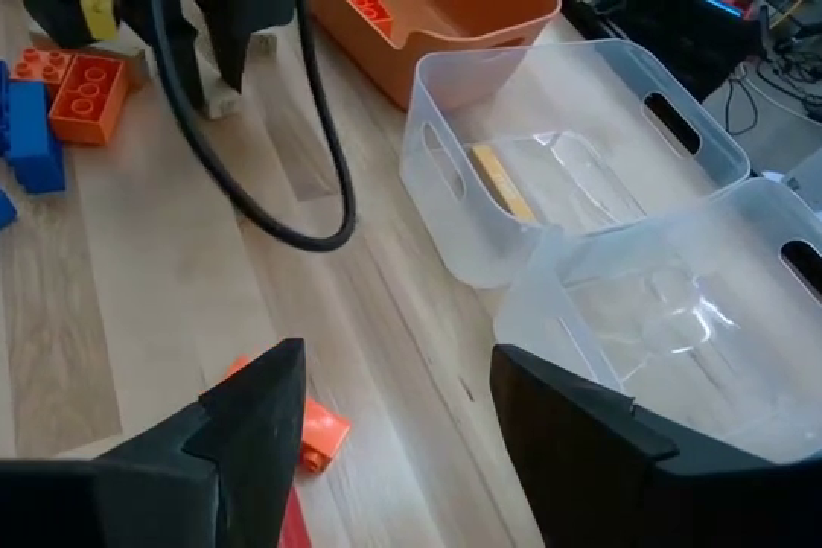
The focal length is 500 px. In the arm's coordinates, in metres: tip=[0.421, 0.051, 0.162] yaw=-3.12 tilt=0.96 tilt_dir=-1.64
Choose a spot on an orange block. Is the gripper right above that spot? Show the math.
Orange block: at (317, 426)
Where the gripper would land: (333, 499)
Gap right in the image ≈ -0.011 m
Gap up in the image ≈ 0.025 m
Image right, in the arm's axes = (cos(yaw), sin(yaw)) = (cos(-3.12), sin(-3.12)) = (-1.000, -0.022)
Image up, in the arm's axes = (-sin(yaw), cos(yaw)) = (0.022, -1.000)
Move = gap right × image right + gap up × image up = -0.011 × (-1.000, -0.022) + 0.025 × (0.022, -1.000) = (0.012, -0.025) m
Target = tip + move = (0.421, 0.051) + (0.012, -0.025) = (0.433, 0.026) m
Distance to move = √(0.012² + (-0.025)²) = 0.028 m
Lined up (within 0.02 m)? 0.028 ≥ 0.02, so no
